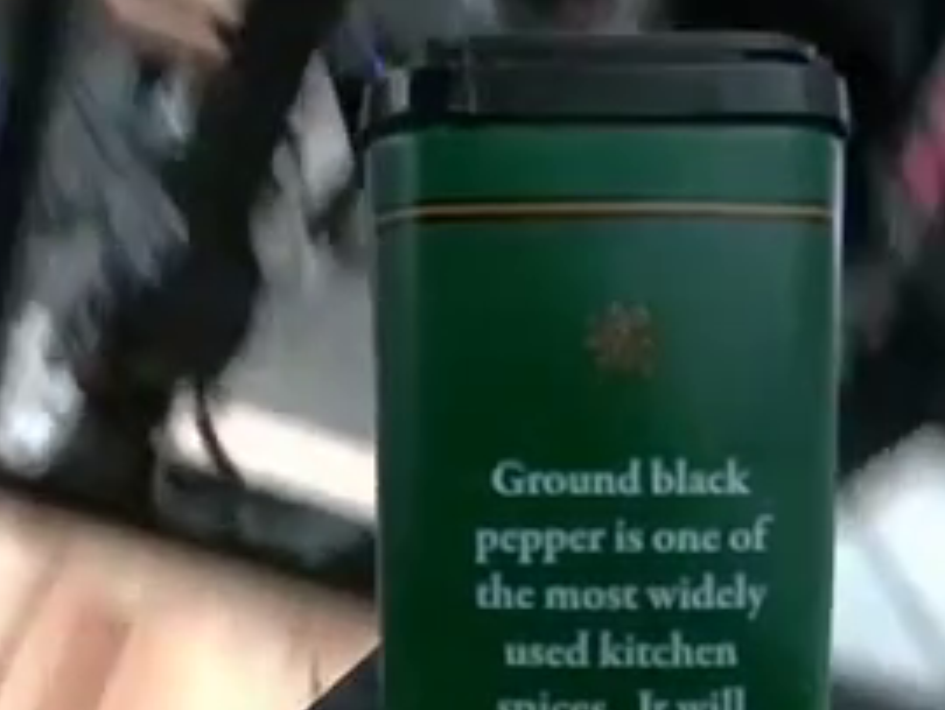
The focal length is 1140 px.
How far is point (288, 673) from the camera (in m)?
0.584
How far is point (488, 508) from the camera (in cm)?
6.8
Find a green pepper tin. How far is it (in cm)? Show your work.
Location: (607, 519)
Edges: (379, 573), (831, 573)
Apparent size = 831 − 379 = 452 px
True size ≈ 2.8 cm
Depth = focal length × true size / apparent size = 1140 × 2.8 / 452 = 7.1 cm
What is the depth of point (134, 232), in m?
0.555
